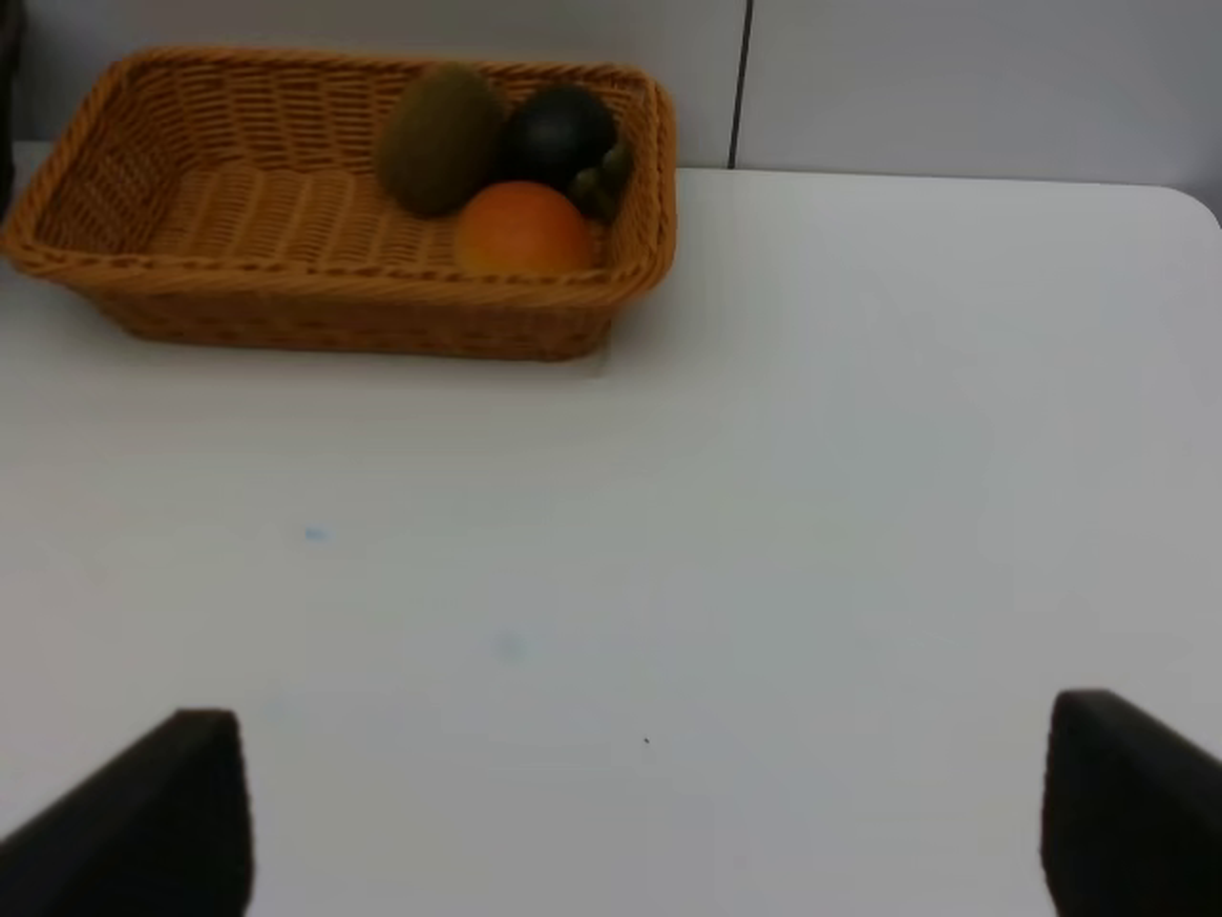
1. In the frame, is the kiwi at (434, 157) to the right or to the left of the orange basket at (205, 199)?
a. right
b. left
a.
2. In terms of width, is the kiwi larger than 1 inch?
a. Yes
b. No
a.
